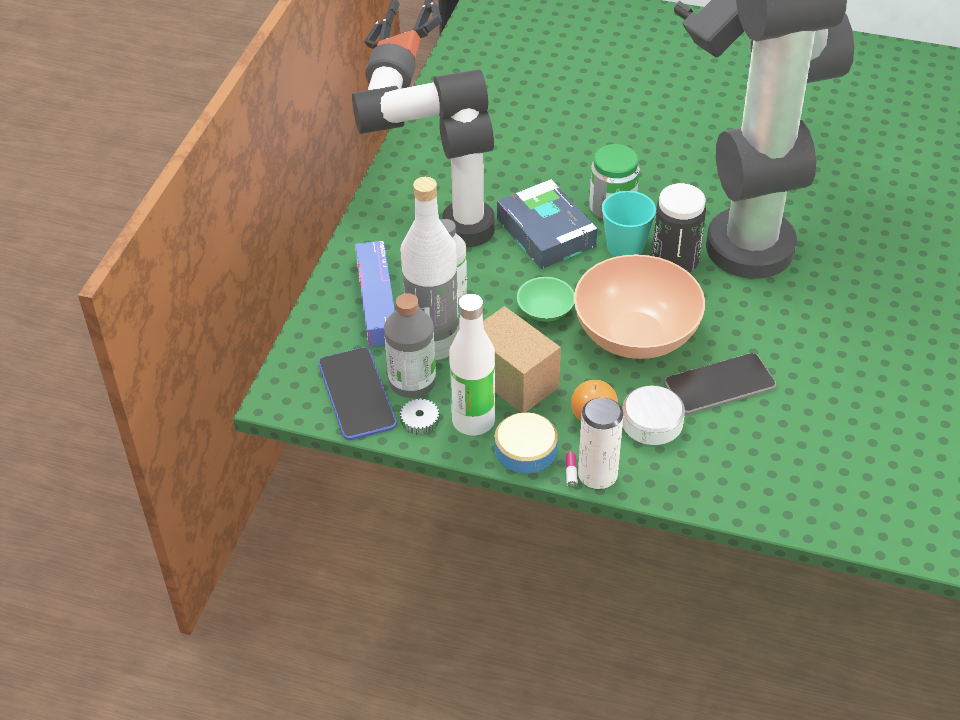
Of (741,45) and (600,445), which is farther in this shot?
(741,45)

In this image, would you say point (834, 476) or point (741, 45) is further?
point (741, 45)

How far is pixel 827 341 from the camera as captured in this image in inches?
84.00

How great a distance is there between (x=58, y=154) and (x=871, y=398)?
6.949ft

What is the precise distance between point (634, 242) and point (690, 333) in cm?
22.3

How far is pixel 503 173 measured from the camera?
239.4cm

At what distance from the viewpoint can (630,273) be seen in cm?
217.6

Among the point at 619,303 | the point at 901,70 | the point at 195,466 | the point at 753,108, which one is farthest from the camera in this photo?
the point at 901,70

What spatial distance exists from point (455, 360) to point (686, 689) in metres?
0.855

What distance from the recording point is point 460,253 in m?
2.125

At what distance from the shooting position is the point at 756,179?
2086 mm

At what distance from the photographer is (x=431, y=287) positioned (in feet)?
6.589

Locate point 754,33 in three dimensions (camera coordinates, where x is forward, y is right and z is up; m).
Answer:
(1.936, 0.362, 0.431)

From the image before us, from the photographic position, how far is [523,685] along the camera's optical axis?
2466 millimetres

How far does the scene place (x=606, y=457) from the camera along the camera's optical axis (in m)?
1.903

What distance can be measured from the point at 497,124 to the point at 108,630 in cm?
110.2

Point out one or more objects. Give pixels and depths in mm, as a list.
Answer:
- jar [679,225]: 2148 mm
- can [600,442]: 1879 mm

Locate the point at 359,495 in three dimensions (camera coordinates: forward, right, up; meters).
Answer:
(2.740, -0.225, -0.253)
